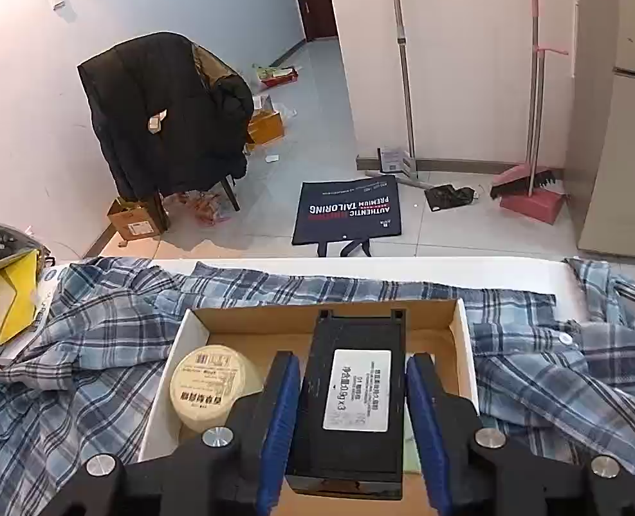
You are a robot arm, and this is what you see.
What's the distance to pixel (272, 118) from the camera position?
Somewhere near 87.5 in.
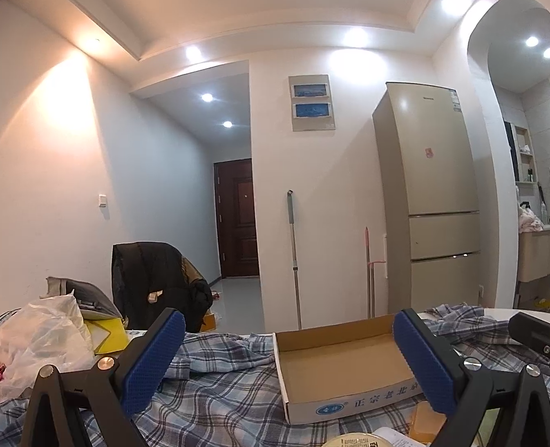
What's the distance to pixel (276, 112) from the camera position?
Somewhere near 72.2 in.
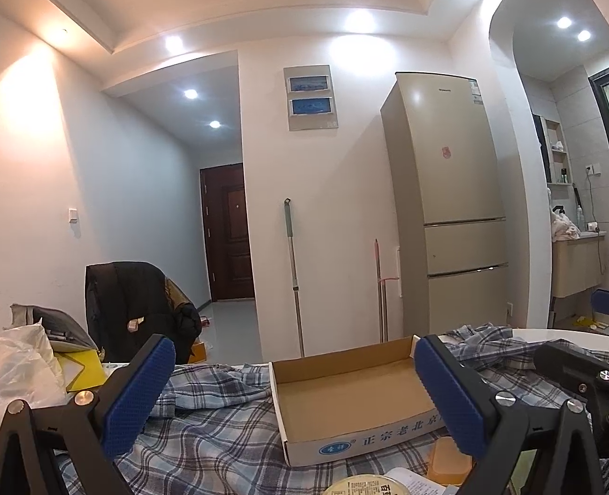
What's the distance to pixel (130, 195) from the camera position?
Somewhere near 94.0 in.
